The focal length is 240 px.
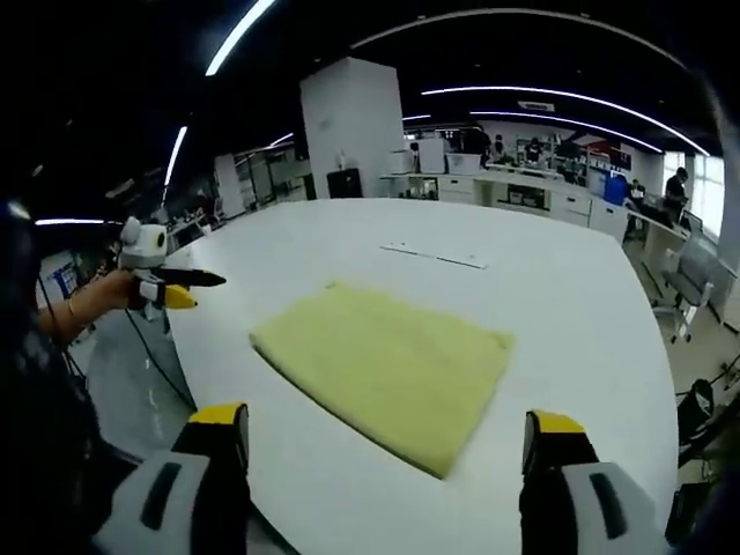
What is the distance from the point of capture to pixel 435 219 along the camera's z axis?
0.838 metres

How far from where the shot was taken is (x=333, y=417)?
251mm

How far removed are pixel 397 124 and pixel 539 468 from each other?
3.527m

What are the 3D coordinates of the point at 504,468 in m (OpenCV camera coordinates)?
(0.120, 0.167, 0.171)

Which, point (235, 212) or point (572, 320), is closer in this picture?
point (572, 320)

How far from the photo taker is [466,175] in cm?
201.3

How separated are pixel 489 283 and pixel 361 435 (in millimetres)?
364

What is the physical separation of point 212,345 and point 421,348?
379 millimetres

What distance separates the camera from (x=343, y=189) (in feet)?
8.346

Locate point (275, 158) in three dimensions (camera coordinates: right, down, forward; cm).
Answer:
(-256.1, -336.2, 486.0)

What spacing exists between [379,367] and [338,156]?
9.305 ft

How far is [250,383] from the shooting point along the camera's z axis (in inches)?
11.77

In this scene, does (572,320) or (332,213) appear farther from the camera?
(332,213)

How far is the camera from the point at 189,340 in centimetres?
39.4

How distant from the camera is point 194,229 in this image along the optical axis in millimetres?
3785

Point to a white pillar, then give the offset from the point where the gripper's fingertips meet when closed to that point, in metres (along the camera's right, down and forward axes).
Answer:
(353, 127), offset (-0.330, -2.001, 2.179)

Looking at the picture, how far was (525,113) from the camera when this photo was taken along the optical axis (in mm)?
3685

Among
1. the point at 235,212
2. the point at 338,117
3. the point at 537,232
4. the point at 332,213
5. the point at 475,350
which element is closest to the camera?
the point at 475,350
